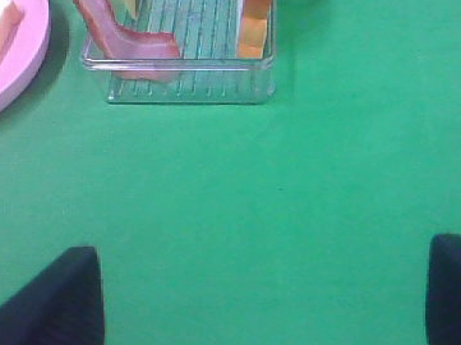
[request] Please report the left/right offset of the bacon strip near column 119, row 42 from the gripper. I need it in millimeters. Return JSON. Use signs: + is right.
[reply] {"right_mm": -94}
[request] What's the distance to the bacon strip near column 119, row 42 from the camera position in millimeters? Return JSON.
[reply] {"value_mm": 469}
